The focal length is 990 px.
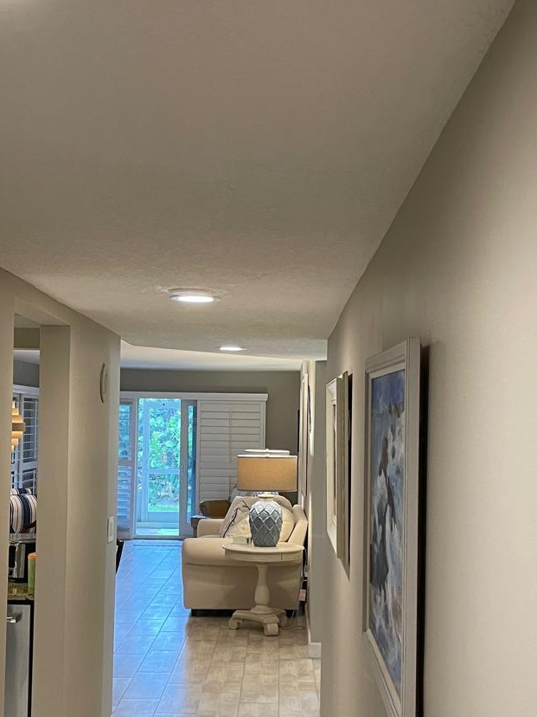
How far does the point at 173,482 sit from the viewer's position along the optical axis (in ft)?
46.4

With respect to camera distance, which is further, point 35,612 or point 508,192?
point 35,612

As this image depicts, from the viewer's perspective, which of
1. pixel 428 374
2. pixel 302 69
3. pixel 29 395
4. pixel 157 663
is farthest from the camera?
pixel 29 395

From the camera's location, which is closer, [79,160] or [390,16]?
[390,16]

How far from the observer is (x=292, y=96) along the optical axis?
144 cm

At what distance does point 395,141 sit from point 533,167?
670mm

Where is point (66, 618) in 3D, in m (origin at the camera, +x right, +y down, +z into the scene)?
(-0.89, 1.14, 4.23)

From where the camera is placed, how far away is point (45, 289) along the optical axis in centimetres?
367

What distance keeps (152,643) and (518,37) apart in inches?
277

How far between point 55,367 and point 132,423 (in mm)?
9829

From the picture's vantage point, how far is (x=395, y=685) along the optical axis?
1791mm

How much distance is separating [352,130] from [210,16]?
489 mm

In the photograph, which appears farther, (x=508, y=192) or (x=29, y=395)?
(x=29, y=395)

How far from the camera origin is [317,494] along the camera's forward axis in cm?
704

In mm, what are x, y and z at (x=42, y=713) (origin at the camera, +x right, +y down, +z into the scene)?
(-977, 1535, 4159)

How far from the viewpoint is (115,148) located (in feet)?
5.67

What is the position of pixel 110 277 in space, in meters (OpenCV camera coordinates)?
(-0.52, -0.26, 3.26)

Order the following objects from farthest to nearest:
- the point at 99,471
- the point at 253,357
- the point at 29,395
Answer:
1. the point at 29,395
2. the point at 253,357
3. the point at 99,471

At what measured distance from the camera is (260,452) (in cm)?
1016

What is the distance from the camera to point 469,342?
1.33m

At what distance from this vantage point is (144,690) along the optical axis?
619cm

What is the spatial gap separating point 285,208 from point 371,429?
0.57 m

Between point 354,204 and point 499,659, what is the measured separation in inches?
48.8
